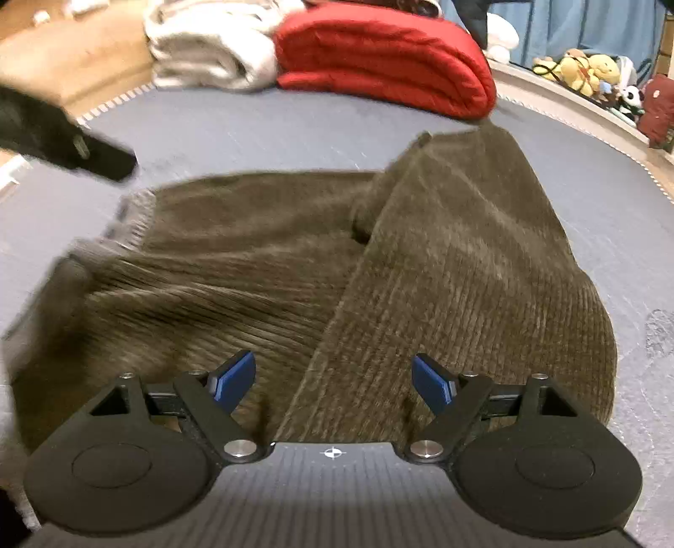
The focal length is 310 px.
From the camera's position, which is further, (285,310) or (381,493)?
(285,310)

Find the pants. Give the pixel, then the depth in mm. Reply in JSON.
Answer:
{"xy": [295, 261], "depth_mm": 288}

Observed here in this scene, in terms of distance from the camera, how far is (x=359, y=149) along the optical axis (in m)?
0.513

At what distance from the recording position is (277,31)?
2.238 ft

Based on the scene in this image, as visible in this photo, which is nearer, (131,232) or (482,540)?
(482,540)

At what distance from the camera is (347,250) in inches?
11.85

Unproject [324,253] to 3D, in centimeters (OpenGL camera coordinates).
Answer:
(-1.3, 3.2, -29.8)

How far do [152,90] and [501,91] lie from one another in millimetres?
1421

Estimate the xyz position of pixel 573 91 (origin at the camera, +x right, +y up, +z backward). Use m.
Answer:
(1.045, 0.866, -0.893)

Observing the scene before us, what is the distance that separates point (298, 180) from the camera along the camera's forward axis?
40.1 centimetres

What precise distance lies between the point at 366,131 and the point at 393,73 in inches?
10.99

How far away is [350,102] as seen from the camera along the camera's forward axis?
0.724 metres

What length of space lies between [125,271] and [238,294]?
0.119 m

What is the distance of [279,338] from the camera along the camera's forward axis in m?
0.231

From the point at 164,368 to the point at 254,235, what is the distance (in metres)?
0.163

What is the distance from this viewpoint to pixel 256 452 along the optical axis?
2.26 inches

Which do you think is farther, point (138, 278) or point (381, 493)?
point (138, 278)

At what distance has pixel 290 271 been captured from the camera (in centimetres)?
27.9

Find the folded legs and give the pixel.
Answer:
[472,261]
